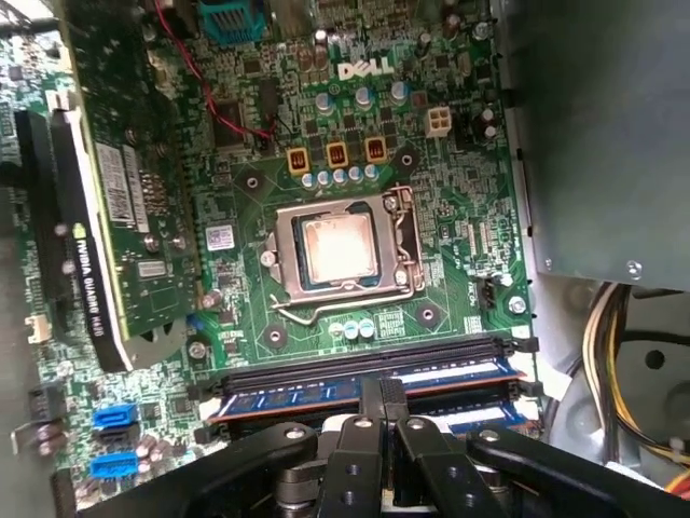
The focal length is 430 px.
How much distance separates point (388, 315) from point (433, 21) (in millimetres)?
143

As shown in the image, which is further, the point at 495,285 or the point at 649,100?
the point at 495,285

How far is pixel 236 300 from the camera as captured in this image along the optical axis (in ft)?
0.684

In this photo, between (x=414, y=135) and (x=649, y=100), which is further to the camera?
(x=414, y=135)

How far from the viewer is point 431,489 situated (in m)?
0.084

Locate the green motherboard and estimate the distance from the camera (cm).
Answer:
(432, 195), 20.6 cm

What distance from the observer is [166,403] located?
0.690 ft

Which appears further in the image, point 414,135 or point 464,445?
point 414,135

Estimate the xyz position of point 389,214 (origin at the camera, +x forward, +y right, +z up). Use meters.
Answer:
(0.203, 0.021, 0.023)

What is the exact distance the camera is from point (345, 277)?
203 mm

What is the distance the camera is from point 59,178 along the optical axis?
138 mm

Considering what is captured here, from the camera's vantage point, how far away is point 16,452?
19.3 centimetres

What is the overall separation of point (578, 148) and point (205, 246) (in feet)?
0.553

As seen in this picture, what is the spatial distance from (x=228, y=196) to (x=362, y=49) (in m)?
0.096

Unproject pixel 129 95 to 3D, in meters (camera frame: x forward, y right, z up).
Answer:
(0.162, -0.083, 0.065)

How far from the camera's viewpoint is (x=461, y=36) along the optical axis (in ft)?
0.666

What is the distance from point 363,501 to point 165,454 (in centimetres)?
17.0

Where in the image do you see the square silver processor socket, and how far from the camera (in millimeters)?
(340,250), 202 millimeters

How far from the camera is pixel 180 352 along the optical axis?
8.24 inches
